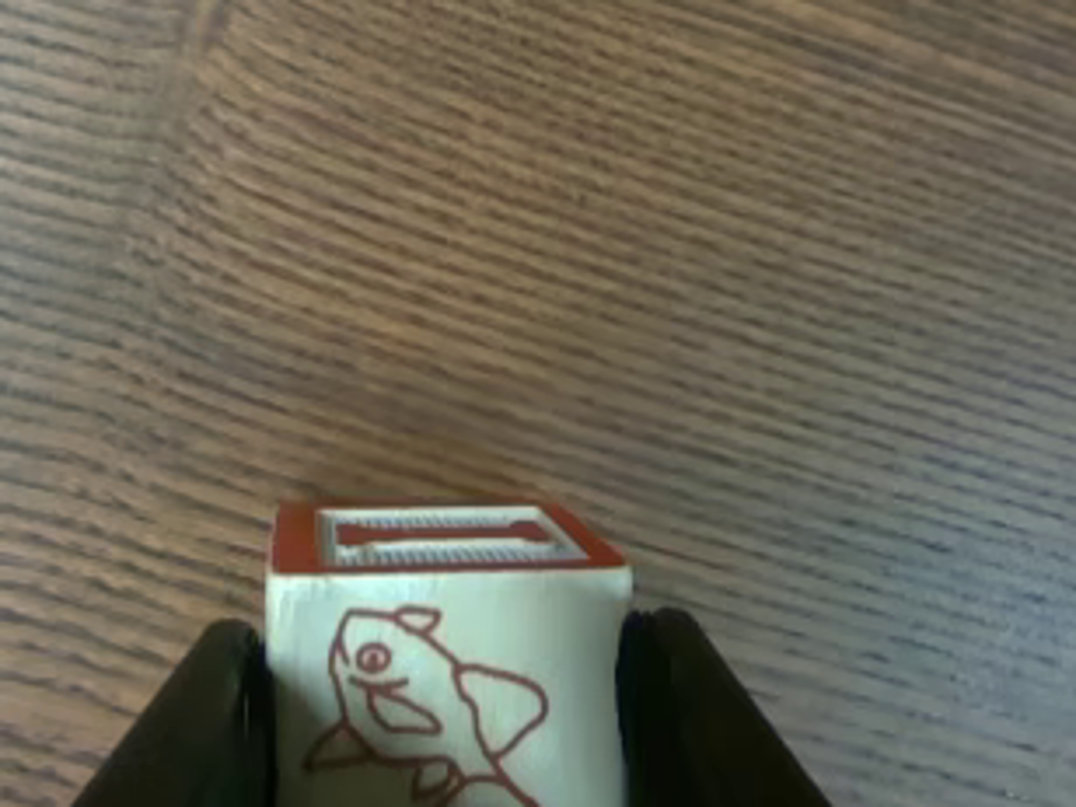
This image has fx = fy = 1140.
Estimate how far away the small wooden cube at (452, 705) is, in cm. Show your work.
Actual span ≈ 2.7 cm
Opposite edges: (277, 705), (613, 705)
Span in the image = 613 − 277 = 336 px
Depth = focal length × actual span / span in the image = 1140 × 2.7 / 336 = 9.2 cm
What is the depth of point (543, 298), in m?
0.12
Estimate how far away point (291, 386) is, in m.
0.12
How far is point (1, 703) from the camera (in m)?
0.12
